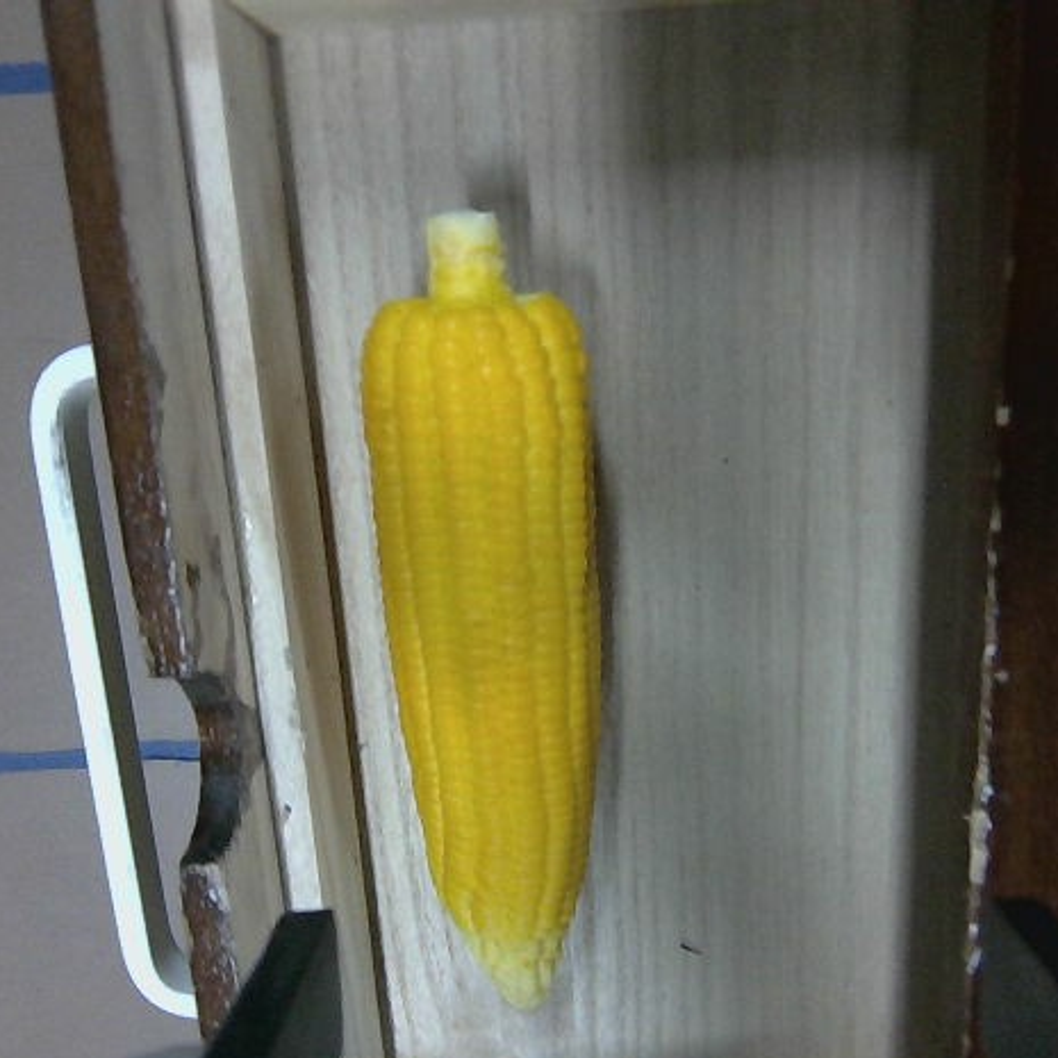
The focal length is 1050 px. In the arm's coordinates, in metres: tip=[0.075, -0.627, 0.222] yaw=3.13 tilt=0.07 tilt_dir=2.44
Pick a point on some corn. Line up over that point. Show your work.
Corn: at (476, 410)
Going straight down, the gripper lands at: (606, 743)
Gap right in the picture ~ -0.027 m
Gap up in the picture ~ 0.077 m
Picture right, in the arm's axes = (cos(yaw), sin(yaw)) = (cos(3.13), sin(3.13)) = (-1.000, 0.012)
Picture up, in the arm's axes = (-sin(yaw), cos(yaw)) = (-0.012, -1.000)
Move = gap right * picture right + gap up * picture up = -0.027 * (-1.000, 0.012) + 0.077 * (-0.012, -1.000) = (0.026, -0.077) m
Goal = tip + move = (0.075, -0.627) + (0.026, -0.077) = (0.101, -0.704) m
Length of the move = sqrt(0.026**2 + (-0.077)**2) = 0.081 m
Lined up before moving (within 0.02 m)? 0.081 >= 0.02, so no
